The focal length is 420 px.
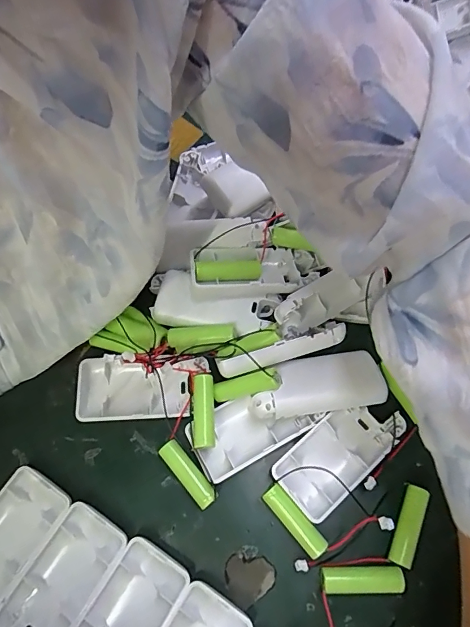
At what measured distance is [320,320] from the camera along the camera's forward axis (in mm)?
324

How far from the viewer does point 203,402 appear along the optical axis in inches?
11.53

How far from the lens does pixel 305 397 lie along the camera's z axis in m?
0.293

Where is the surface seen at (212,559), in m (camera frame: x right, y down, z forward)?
(-0.015, 0.160, 0.277)

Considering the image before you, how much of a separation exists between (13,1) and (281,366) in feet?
0.790

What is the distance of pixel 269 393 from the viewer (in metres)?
0.290

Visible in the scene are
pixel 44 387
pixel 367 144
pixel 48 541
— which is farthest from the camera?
pixel 44 387

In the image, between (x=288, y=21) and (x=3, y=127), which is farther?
(x=3, y=127)

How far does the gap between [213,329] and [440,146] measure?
7.32 inches

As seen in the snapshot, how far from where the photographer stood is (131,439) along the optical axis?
12.12 inches

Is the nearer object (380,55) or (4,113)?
(380,55)

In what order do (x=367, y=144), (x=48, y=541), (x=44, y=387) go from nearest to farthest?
(x=367, y=144), (x=48, y=541), (x=44, y=387)

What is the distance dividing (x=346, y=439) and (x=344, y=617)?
0.353ft

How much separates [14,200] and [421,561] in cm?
32.6

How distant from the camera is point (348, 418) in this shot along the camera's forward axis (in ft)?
1.022

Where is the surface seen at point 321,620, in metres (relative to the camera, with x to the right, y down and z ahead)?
(0.054, 0.191, 0.264)

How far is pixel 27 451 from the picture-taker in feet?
1.001

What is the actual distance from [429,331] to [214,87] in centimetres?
15.0

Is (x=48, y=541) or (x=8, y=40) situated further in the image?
(x=48, y=541)

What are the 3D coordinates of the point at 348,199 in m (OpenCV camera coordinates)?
(0.053, -0.054, 0.200)

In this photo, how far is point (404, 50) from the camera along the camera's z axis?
0.166m

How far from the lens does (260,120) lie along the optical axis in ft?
0.609

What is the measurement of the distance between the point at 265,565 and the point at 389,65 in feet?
0.941
